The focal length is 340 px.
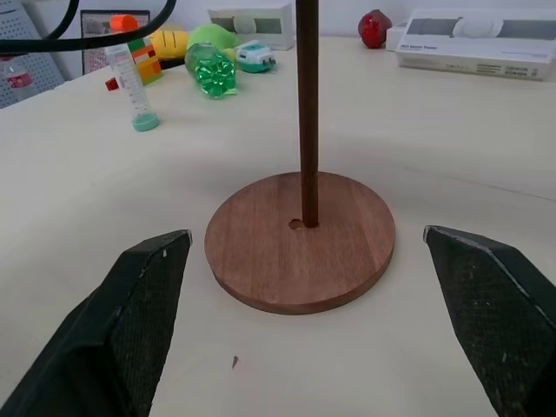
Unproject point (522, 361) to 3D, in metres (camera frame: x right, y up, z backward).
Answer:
(0.046, -0.028, -0.063)

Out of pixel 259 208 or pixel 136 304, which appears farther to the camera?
pixel 259 208

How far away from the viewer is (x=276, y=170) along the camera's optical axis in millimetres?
333

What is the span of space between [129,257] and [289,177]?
23.9 centimetres

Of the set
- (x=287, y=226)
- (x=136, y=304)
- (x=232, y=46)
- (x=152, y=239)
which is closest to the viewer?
(x=136, y=304)

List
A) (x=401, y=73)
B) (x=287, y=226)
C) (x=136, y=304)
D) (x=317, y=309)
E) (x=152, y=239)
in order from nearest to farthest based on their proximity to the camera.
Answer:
(x=136, y=304), (x=152, y=239), (x=317, y=309), (x=287, y=226), (x=401, y=73)

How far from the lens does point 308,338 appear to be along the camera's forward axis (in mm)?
198

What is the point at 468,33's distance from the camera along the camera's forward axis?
461 mm

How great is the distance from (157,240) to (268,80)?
1.604 feet

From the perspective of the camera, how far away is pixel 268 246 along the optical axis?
244 millimetres

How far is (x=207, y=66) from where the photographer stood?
0.48m

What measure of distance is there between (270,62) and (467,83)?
0.29 meters

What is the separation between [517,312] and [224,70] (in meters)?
0.49

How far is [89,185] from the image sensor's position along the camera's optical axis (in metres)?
0.36

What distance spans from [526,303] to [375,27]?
23.84 inches

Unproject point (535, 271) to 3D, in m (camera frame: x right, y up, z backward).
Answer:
(0.052, -0.013, -0.068)

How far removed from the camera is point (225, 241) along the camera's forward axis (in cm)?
25.3

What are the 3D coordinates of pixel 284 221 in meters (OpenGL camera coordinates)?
(0.008, -0.009, -0.261)

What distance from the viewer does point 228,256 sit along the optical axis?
0.24m

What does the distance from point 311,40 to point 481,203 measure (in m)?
0.19

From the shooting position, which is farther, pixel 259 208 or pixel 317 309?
pixel 259 208

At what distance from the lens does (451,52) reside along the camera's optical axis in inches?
18.08
